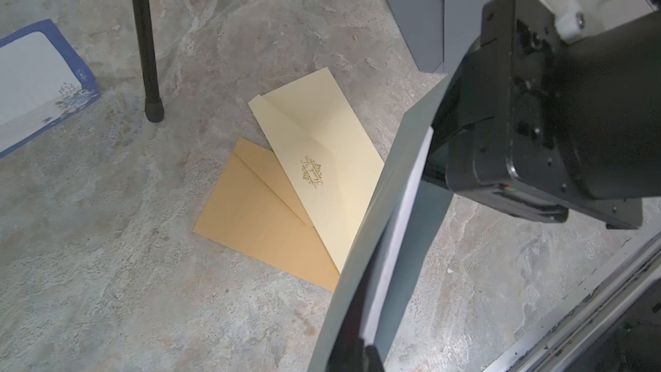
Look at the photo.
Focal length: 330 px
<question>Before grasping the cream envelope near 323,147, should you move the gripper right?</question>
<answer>Nope.</answer>
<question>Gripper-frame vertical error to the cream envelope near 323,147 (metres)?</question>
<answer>Down 0.069m.</answer>
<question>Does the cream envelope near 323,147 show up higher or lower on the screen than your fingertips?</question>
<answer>Higher.</answer>
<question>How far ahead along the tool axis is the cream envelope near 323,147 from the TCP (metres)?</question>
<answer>0.298m.</answer>
